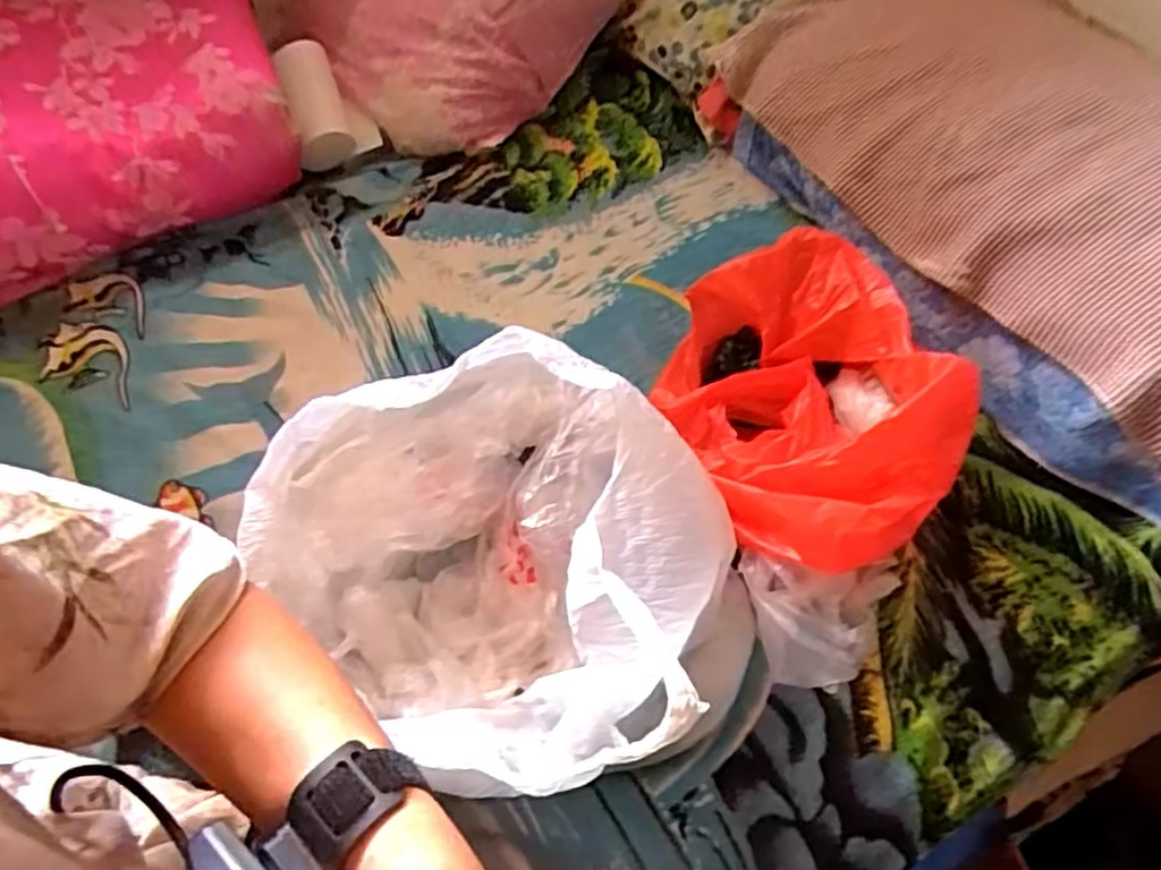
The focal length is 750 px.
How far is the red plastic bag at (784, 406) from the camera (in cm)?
65.8
